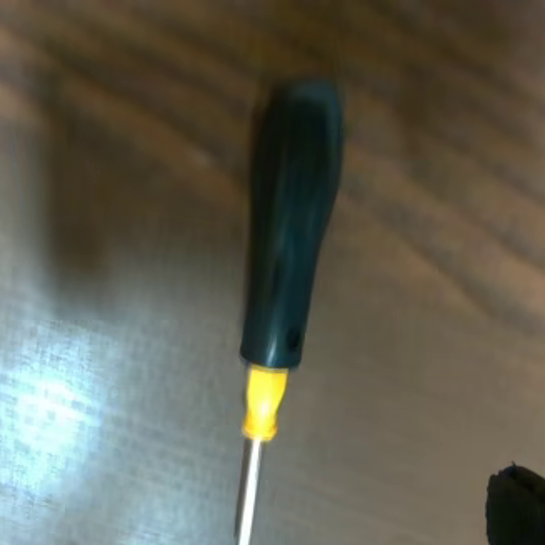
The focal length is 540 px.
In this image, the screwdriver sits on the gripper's right.
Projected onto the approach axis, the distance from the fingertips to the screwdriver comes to 68mm.
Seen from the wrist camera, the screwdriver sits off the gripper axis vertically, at 46mm up.
